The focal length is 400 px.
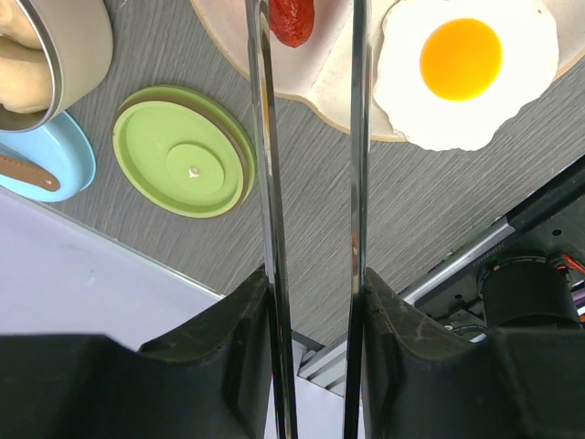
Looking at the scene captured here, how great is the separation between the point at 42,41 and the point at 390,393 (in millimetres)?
241

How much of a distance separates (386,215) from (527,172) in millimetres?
106

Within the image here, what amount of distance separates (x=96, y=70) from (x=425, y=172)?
23.2 centimetres

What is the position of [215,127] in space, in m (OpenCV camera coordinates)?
(-0.053, -0.064, 0.280)

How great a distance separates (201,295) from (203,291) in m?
0.03

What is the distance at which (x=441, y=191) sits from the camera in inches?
11.33

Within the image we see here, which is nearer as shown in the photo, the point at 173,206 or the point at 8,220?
the point at 173,206

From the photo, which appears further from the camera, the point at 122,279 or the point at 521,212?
the point at 122,279

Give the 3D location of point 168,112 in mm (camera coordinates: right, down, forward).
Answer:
(-87, -76, 287)

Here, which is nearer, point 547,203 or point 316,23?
point 316,23

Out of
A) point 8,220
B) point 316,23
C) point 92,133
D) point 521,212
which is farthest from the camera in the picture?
point 8,220

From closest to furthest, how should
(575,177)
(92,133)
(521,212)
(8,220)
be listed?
(575,177)
(521,212)
(92,133)
(8,220)

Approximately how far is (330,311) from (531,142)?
252 mm

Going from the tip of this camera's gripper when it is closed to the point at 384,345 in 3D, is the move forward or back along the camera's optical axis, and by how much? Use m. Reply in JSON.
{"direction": "back", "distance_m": 0.078}

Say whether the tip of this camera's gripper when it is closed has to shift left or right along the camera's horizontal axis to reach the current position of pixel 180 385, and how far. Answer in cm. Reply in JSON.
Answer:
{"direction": "left", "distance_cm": 2.3}

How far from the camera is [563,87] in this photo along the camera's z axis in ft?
0.72

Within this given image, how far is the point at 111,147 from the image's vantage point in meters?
0.34

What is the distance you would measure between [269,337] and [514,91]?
6.85 inches

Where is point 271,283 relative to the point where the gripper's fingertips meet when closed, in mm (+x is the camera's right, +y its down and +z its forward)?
(-15, 0, -32)

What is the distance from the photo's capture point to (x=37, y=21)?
20.8 centimetres

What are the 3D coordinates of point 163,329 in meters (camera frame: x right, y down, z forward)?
(-0.152, 0.130, 0.476)

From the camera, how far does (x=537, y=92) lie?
0.618 feet

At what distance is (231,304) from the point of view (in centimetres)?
10.1

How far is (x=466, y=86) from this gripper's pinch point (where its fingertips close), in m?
0.13

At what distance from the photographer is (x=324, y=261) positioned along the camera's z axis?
36.6 cm

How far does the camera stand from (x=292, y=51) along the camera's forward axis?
22.0cm

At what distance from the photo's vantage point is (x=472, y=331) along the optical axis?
36.4 cm
